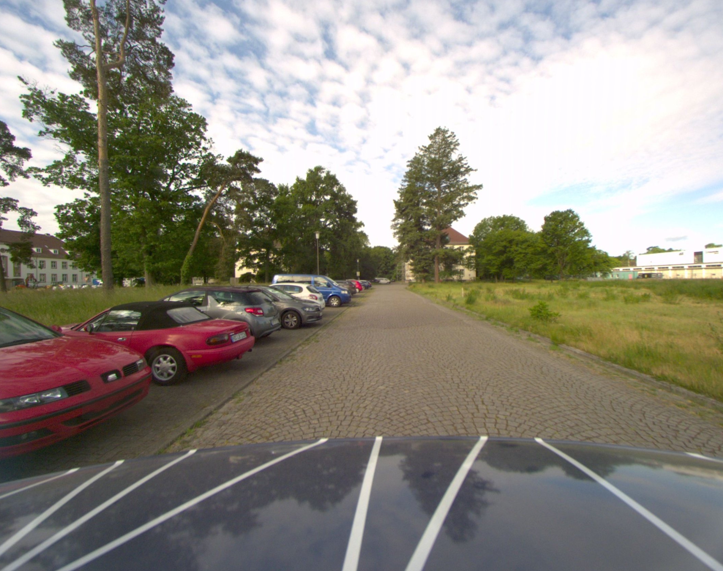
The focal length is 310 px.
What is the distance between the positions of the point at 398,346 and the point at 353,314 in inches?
302

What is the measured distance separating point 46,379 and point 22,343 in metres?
1.22

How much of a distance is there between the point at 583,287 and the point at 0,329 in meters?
42.8

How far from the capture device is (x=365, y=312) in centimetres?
1569

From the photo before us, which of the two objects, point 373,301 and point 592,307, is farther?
point 373,301

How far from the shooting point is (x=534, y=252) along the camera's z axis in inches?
1968

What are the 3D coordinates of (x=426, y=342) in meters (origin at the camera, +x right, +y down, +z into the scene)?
(1.71, 1.48, 8.00)

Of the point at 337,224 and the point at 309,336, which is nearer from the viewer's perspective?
the point at 309,336

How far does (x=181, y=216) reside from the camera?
42437mm

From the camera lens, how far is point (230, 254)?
42.8 meters

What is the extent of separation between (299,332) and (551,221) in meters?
48.0

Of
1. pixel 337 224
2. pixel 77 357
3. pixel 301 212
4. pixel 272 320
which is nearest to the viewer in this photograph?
pixel 77 357

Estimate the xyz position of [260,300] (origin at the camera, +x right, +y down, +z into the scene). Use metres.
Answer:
(-2.56, 0.37, 8.11)

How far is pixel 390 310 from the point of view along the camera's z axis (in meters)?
16.2

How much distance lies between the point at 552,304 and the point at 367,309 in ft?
33.3

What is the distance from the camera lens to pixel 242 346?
5.75 metres

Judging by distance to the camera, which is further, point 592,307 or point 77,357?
point 592,307

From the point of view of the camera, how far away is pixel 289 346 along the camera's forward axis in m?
8.35

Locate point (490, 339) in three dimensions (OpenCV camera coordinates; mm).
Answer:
(3618, 1500, 8489)

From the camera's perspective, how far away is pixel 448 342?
7.99 metres

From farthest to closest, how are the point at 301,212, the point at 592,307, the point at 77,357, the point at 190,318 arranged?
the point at 301,212 → the point at 592,307 → the point at 190,318 → the point at 77,357

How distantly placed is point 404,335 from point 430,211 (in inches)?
1889

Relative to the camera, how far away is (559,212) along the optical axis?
44.7 meters
